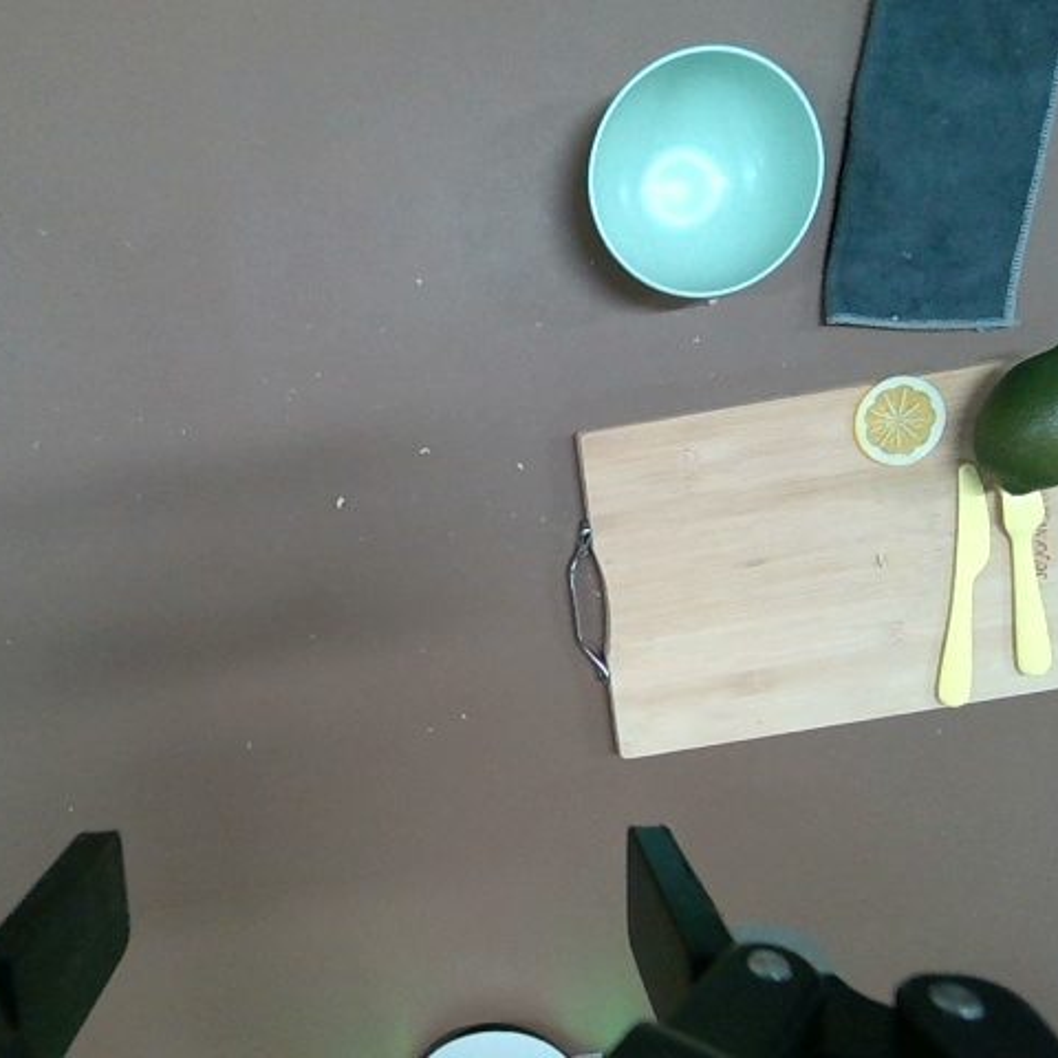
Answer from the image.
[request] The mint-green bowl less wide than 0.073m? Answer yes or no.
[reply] no
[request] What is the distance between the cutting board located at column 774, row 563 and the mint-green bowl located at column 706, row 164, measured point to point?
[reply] distance from the cutting board located at column 774, row 563 to the mint-green bowl located at column 706, row 164 is roughly 0.260m
